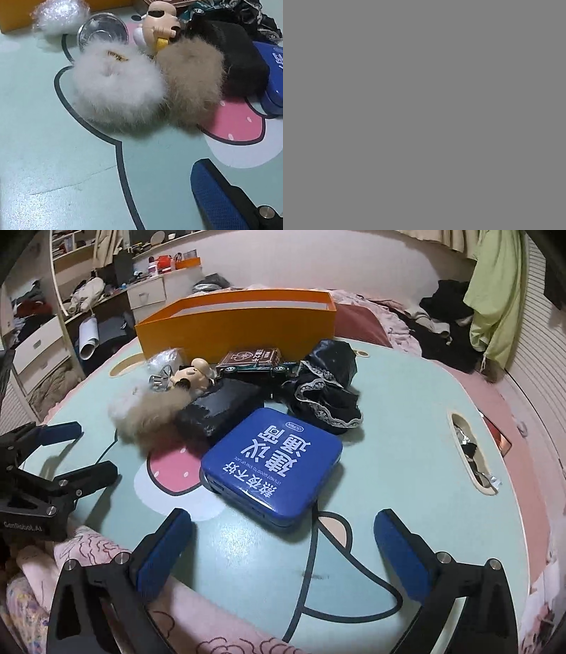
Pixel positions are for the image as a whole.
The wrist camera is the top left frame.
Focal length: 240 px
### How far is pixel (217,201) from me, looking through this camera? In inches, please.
It's 3.5 in away.

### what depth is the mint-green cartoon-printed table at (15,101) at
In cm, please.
12.8 cm, roughly.

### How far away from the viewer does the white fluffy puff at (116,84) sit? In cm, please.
11.4 cm.

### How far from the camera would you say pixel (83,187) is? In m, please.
Maybe 0.108 m.

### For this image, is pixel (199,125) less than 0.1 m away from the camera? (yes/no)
No

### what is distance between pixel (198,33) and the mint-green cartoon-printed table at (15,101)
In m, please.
Just about 0.137 m.

